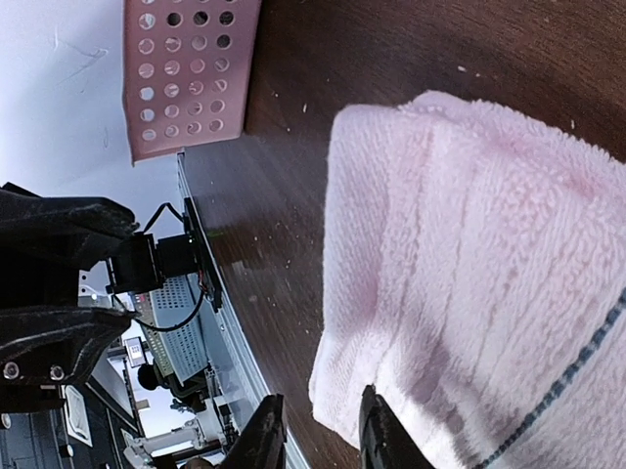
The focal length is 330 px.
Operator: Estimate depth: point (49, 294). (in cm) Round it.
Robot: 11 centimeters
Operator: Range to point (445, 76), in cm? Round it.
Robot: 8 centimeters
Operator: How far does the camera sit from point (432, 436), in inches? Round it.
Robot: 3 inches
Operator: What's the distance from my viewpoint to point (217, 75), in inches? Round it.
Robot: 7 inches
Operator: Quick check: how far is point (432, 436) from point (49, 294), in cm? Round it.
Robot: 16 centimeters
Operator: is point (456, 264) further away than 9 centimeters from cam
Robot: no
